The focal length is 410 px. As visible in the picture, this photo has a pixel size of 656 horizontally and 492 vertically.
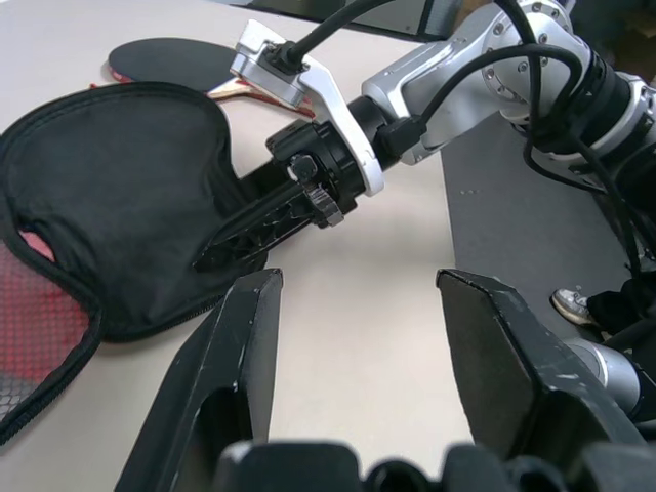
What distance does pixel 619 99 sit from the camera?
24.9cm

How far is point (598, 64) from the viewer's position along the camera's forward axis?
239 millimetres

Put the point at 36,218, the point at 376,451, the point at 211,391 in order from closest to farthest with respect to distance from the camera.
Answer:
the point at 211,391 < the point at 376,451 < the point at 36,218

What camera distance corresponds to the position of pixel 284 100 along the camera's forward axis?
218mm

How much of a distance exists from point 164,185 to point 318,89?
0.481ft

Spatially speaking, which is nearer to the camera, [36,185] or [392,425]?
[392,425]

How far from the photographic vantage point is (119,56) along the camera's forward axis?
0.457m

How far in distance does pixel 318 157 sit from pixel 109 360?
155mm

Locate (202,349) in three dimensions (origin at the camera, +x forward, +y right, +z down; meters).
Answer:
(0.067, -0.021, 0.017)

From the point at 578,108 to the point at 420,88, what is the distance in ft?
0.328

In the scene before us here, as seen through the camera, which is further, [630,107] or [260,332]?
[630,107]

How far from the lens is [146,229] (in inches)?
10.39

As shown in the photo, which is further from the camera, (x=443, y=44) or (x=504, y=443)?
(x=443, y=44)

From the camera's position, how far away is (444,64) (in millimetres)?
236

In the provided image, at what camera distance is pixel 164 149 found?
0.329 m

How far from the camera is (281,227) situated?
0.802 ft

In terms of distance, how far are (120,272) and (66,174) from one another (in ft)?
0.361

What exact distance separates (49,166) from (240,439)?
12.34 inches

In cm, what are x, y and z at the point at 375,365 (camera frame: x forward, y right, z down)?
(23.5, 2.8, 6.8)

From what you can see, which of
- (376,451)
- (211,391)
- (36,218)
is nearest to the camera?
(211,391)

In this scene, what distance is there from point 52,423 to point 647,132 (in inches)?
14.76

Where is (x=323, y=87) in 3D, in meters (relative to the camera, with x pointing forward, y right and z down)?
(0.215, -0.002, -0.085)

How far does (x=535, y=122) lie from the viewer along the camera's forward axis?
25.7 cm
